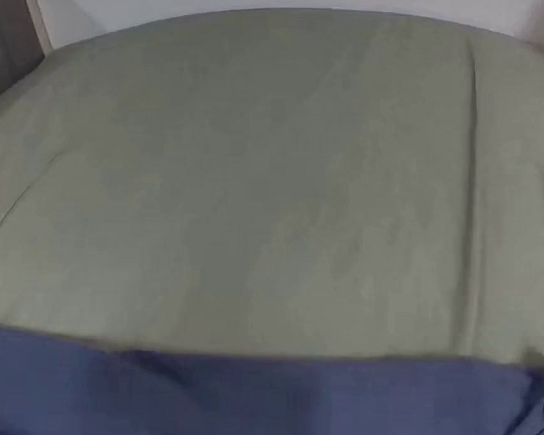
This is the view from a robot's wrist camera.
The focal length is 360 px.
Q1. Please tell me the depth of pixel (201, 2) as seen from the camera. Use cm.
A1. 88.8 centimeters

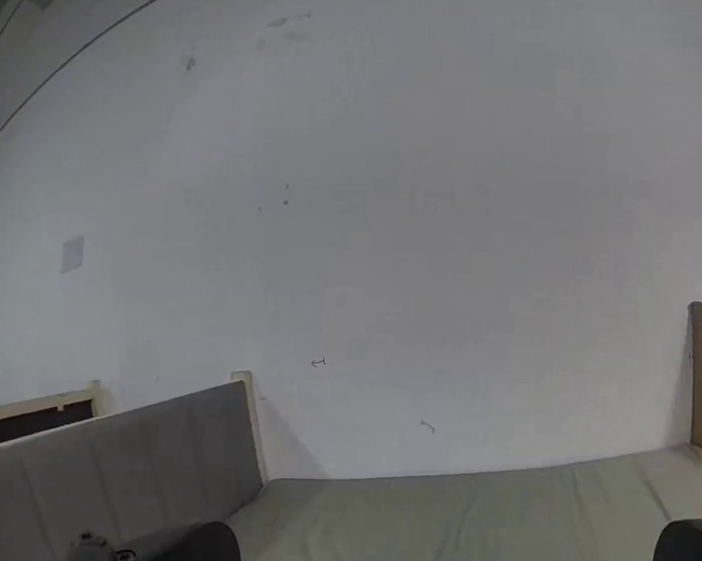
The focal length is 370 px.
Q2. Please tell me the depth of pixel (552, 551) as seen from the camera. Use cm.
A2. 48.2 centimeters

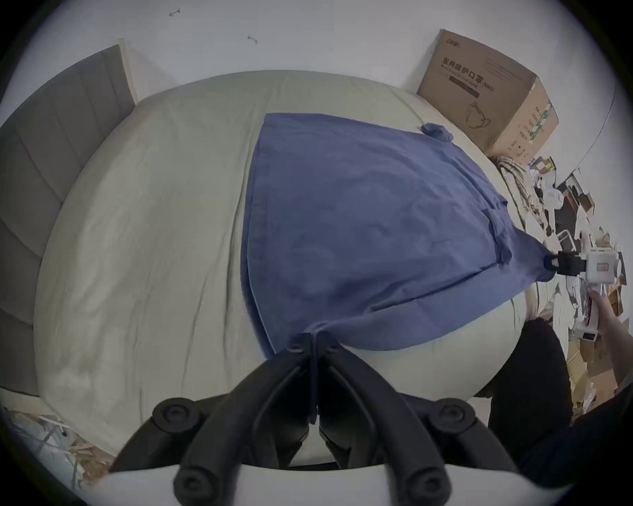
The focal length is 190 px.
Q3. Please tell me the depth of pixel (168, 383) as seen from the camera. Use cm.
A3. 13.0 centimeters

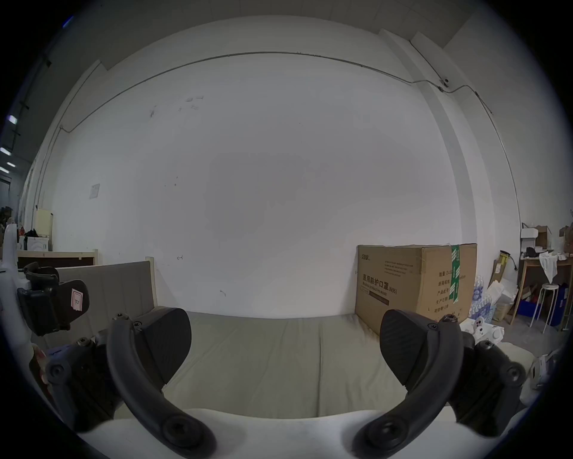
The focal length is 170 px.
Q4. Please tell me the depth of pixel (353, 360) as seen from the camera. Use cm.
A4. 54.1 centimeters

